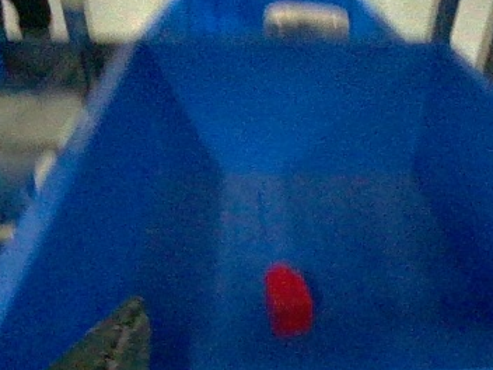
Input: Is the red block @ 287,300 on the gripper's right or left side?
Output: Left
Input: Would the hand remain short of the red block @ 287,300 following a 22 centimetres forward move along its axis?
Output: Yes
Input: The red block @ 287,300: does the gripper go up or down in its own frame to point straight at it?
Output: Down
